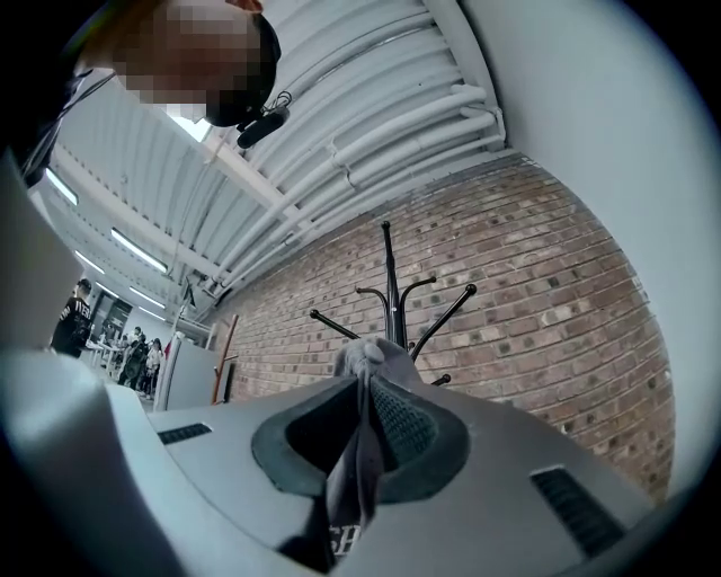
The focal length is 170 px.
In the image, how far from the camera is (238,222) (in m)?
1.672

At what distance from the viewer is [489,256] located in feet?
1.944

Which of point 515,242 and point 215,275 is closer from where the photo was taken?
point 515,242

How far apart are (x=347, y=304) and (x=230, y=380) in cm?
146.8

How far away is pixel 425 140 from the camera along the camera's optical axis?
767 millimetres

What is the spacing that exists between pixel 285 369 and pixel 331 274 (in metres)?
0.659

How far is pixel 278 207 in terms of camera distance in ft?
3.821

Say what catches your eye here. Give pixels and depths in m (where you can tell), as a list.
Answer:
- cap (364, 362)
- black coat stand (391, 283): 0.438 m

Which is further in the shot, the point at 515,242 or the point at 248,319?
the point at 248,319

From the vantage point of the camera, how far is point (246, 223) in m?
1.696

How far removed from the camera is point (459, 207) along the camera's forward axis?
78.7 cm

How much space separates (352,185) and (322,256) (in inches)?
22.00

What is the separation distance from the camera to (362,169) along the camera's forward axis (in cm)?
95.7

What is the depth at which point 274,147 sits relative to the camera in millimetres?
1062

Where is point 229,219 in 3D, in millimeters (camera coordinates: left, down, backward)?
(1569, -825, -1619)

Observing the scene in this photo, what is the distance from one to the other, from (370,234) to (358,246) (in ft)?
0.347

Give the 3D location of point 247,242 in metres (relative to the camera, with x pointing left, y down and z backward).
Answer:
(1.135, -0.456, -1.458)

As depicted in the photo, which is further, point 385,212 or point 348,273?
point 385,212
